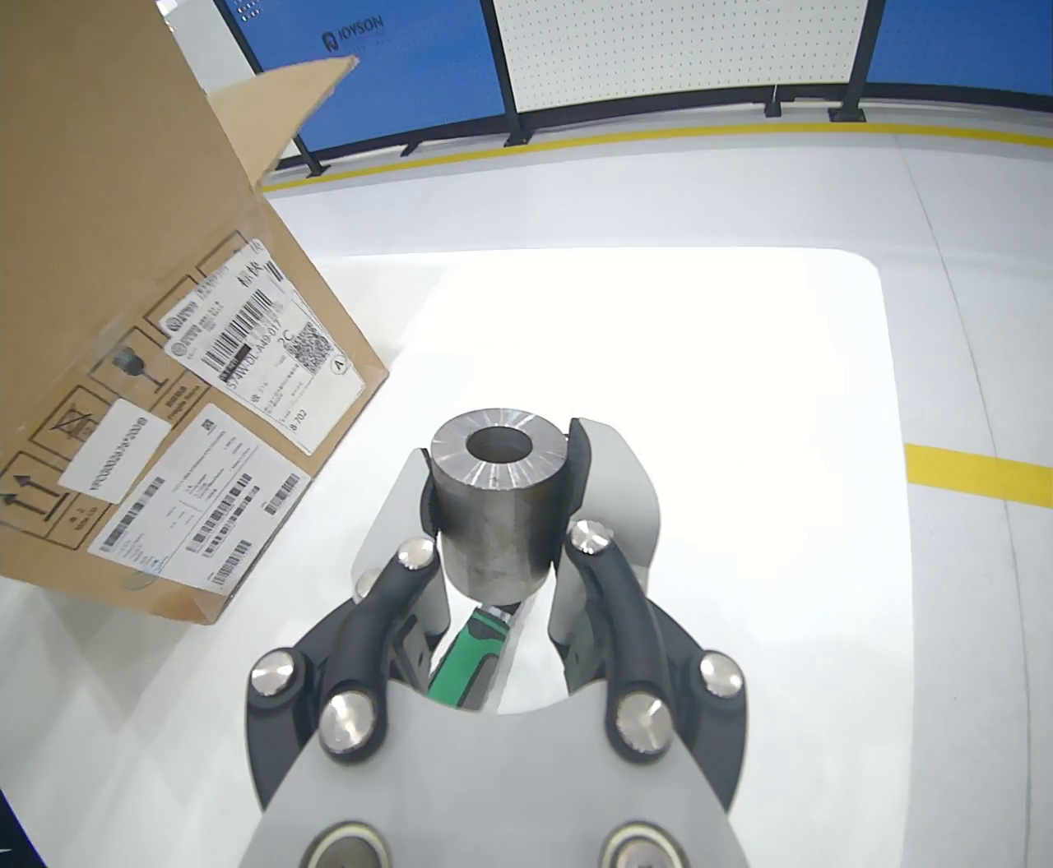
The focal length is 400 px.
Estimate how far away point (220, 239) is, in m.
0.208
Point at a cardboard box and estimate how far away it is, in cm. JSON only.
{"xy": [129, 194], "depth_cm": 16.6}
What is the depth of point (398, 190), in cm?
208.3
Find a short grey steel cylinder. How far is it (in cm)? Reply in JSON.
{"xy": [484, 552], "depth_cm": 10.8}
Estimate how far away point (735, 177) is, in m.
1.449
